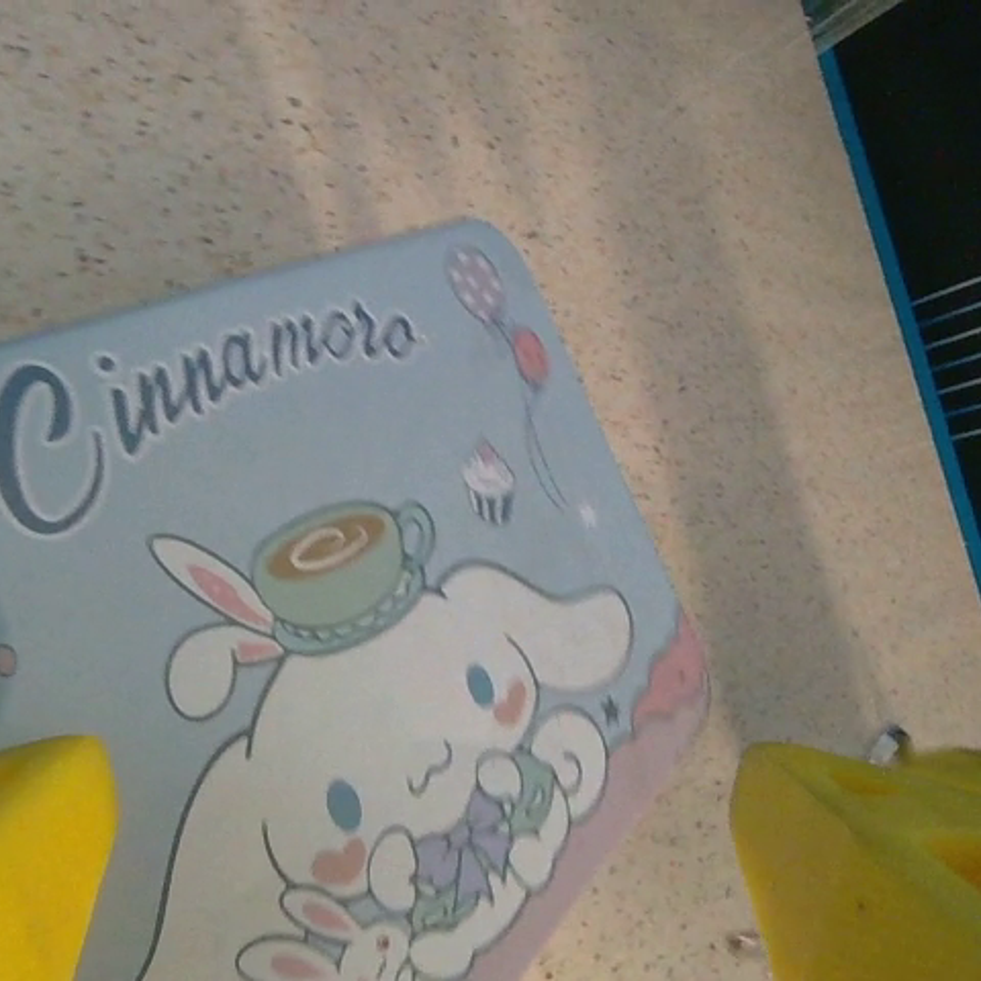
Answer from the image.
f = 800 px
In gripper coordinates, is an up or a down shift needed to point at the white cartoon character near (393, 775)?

down

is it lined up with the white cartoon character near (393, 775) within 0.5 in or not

no

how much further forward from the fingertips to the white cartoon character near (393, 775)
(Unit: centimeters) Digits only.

2.6

